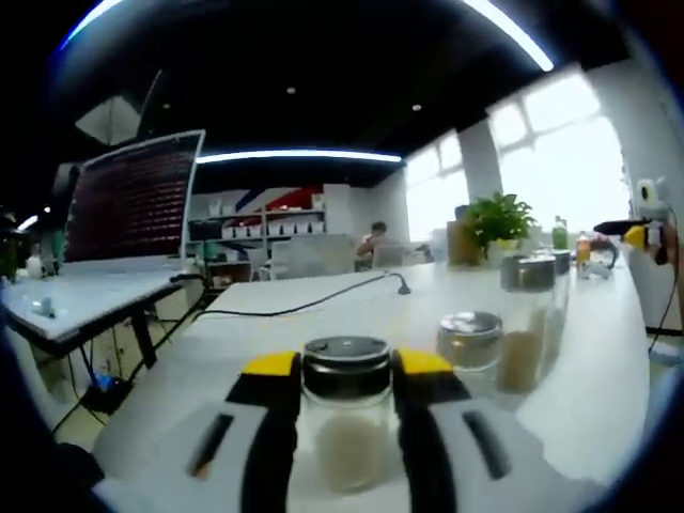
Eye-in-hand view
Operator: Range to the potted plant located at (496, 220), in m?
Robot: about 0.850 m
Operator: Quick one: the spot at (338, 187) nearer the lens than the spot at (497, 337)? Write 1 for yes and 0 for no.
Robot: 0
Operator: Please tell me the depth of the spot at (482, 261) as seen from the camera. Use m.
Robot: about 1.020 m
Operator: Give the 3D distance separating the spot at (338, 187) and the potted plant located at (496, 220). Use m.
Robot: about 4.955 m
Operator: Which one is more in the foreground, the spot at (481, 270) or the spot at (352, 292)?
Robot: the spot at (352, 292)
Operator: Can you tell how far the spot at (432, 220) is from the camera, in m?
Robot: about 3.847 m
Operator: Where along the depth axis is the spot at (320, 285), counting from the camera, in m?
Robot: about 0.849 m
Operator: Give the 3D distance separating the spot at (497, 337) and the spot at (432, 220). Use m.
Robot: about 4.065 m
